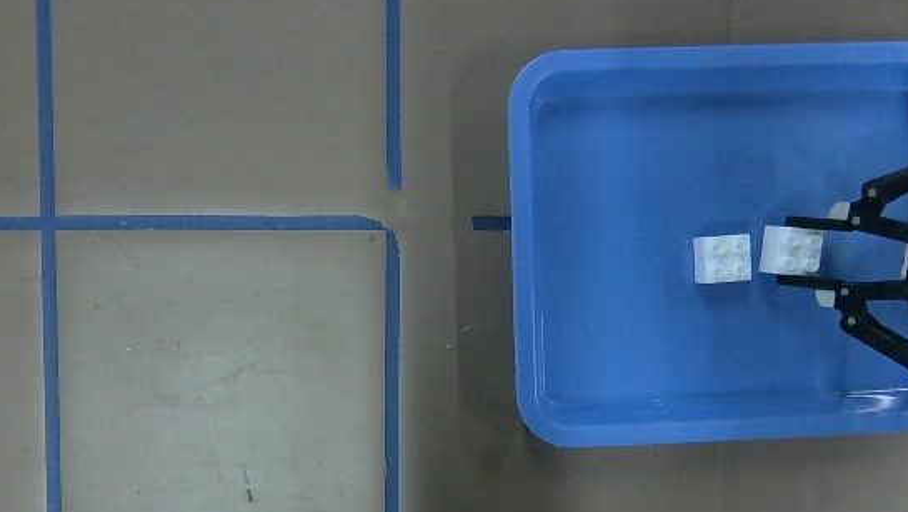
(1) From the viewpoint of someone looking out from the camera, is the white block at column 720, row 256 on their right or left?
(A) right
(B) left
Solution: A
(2) Should a rope on the white block at column 720, row 256 be pulled leftwards to centre it in the frame?
(A) no
(B) yes
Solution: B
